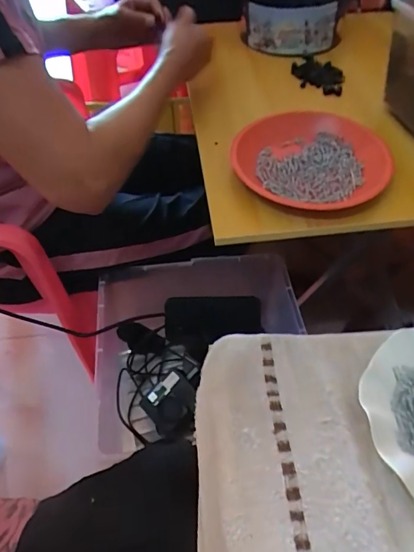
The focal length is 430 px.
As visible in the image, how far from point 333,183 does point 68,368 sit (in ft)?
2.52

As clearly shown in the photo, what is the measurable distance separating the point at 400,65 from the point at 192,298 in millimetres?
467

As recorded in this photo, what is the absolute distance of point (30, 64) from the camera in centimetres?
41.3

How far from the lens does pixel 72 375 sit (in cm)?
102.2

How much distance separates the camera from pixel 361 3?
102.5cm

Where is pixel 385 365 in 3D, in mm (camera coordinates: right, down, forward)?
(163, 82, 395)

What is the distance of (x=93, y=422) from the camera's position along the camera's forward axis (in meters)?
1.02

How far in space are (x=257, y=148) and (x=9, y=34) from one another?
0.32 meters

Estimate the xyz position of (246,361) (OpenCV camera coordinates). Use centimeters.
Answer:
(3.8, 8.3, 41.5)

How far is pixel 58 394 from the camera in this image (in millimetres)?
1015

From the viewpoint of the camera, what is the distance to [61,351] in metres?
1.01

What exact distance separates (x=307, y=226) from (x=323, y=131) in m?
0.17

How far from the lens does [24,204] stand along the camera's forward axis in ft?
1.94

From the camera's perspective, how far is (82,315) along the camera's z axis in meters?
0.73

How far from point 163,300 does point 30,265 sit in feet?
0.77

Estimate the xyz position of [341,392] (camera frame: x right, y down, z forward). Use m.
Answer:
(0.122, 0.106, 0.389)

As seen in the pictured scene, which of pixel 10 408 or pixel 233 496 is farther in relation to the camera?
pixel 10 408

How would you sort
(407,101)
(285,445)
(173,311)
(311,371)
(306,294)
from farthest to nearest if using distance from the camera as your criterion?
(306,294) → (173,311) → (407,101) → (311,371) → (285,445)

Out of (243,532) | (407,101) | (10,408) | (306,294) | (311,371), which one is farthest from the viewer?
(10,408)

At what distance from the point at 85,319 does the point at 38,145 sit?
0.39 meters

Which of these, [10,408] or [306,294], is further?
[10,408]

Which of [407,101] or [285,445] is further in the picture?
[407,101]

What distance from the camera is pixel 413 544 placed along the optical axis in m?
0.32
